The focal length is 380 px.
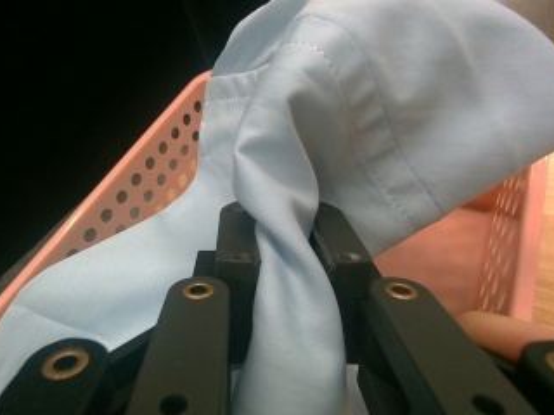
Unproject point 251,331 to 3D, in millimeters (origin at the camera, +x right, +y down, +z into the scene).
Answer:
(-5, 25, 76)

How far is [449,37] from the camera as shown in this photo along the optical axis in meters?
0.09

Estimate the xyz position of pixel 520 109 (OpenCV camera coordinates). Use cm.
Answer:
(5.8, -2.3, 9.4)

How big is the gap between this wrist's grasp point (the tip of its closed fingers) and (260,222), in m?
0.03

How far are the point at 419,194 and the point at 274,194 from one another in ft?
0.13

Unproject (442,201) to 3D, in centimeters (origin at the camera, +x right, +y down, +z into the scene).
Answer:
(4.2, -0.2, 9.9)

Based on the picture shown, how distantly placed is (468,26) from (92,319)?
141mm

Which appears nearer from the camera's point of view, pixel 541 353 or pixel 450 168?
pixel 541 353

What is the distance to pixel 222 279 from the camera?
0.07 metres

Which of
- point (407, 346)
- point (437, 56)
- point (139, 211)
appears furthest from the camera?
point (139, 211)

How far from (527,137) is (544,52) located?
2.0 cm

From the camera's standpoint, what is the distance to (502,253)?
0.16 m

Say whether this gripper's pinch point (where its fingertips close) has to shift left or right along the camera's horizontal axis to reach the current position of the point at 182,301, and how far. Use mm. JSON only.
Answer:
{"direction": "left", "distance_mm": 17}

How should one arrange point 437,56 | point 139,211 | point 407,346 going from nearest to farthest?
point 407,346, point 437,56, point 139,211

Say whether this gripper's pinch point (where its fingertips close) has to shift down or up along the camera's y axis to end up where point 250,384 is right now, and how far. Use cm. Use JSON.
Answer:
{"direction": "down", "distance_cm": 2.6}

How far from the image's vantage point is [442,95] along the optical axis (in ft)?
0.32

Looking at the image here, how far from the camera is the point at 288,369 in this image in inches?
2.63

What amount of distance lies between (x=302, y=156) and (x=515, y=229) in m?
0.11

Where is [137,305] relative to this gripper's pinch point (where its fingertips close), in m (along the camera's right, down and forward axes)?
(-0.048, 0.027, 0.013)

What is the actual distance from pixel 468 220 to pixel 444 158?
159mm

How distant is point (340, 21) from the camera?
0.09 meters

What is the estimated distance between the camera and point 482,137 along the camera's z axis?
0.10 m

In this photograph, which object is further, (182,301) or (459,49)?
(459,49)

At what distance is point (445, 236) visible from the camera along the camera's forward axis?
23.3cm

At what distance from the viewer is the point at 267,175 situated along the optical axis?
0.09 meters

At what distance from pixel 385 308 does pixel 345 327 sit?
1.3cm

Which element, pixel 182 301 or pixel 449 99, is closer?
pixel 182 301
